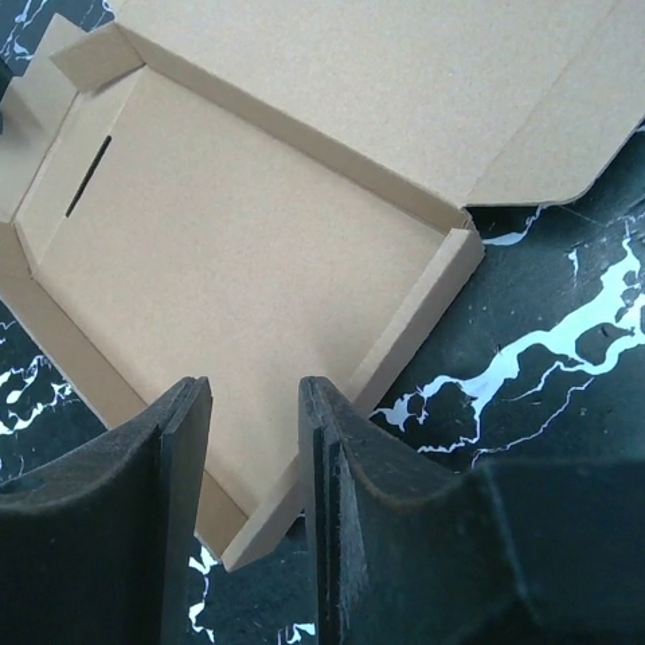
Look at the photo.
### What is the distance that the fingertips are from the narrow slit at pixel <88, 175>? Use cm.
Around 19.4 cm to the narrow slit at pixel <88, 175>.

### How far to the side of the end effector does the thin brown corrugated-cardboard paper box at pixel <219, 191> lie? Use cm.
Probably 1.6 cm left.

### Moving forward 23 cm along where it's aimed, does the hand stay short of the thin brown corrugated-cardboard paper box at pixel <219, 191>?
No.

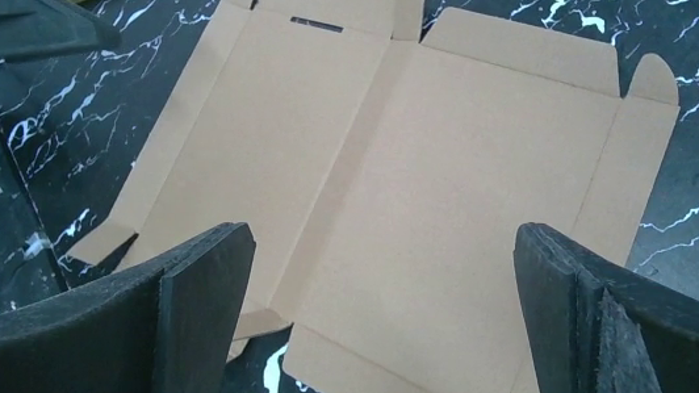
### What is the distance that the fingertips are from the thin brown corrugated-cardboard paper box at pixel <384, 158>? Use cm.
Around 18.6 cm to the thin brown corrugated-cardboard paper box at pixel <384, 158>.

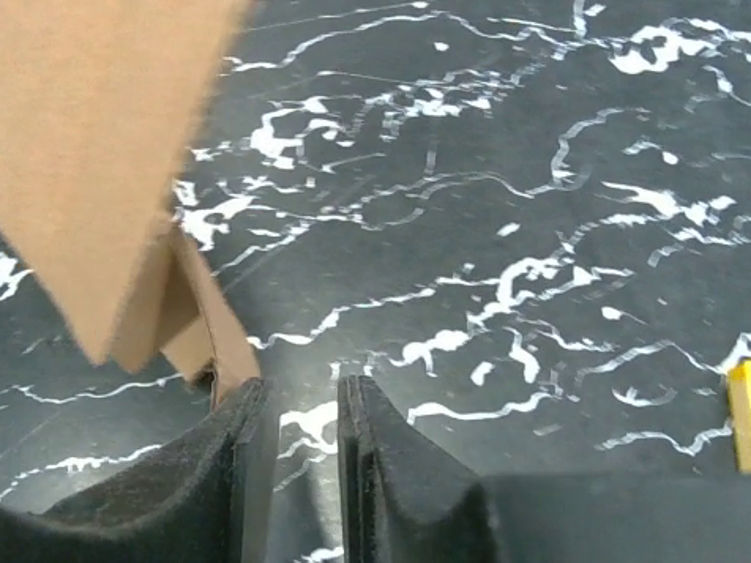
### What is the distance that the fingertips are from the thin brown corrugated-cardboard paper box at pixel <49, 60>? Use cm.
Around 8.6 cm to the thin brown corrugated-cardboard paper box at pixel <49, 60>.

